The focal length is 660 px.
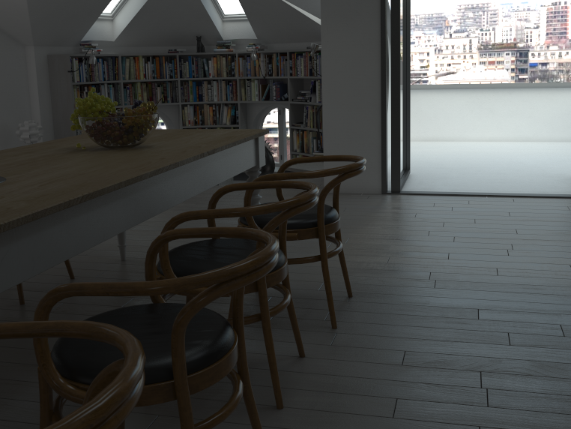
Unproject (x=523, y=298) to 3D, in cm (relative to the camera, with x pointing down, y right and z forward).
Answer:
(41, 117, 325)

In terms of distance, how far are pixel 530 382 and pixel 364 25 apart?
387 cm

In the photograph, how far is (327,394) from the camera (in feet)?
7.91

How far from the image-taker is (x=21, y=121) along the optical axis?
903 cm

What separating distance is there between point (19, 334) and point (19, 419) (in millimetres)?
1241

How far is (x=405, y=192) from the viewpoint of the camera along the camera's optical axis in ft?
19.2

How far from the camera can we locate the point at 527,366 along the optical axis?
8.38ft

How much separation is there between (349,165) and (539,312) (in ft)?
3.74

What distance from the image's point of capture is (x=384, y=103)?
18.7 feet

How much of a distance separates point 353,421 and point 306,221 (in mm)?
969

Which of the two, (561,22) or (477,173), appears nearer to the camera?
(477,173)

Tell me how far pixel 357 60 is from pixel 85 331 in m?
4.82

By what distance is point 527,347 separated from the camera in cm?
271

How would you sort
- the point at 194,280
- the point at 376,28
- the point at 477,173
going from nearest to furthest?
the point at 194,280 → the point at 376,28 → the point at 477,173

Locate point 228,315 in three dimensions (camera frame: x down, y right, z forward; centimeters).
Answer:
(47, -27, 318)

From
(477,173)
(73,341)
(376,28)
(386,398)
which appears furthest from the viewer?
(477,173)

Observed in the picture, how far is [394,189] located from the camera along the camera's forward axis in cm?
587

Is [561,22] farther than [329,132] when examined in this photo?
Yes

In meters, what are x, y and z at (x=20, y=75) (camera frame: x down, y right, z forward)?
(-1.87, -3.55, 8.96)

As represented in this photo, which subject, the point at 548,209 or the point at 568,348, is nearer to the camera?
the point at 568,348

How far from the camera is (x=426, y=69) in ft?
72.5

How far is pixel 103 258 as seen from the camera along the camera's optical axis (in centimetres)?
420

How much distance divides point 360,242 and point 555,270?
1.23m
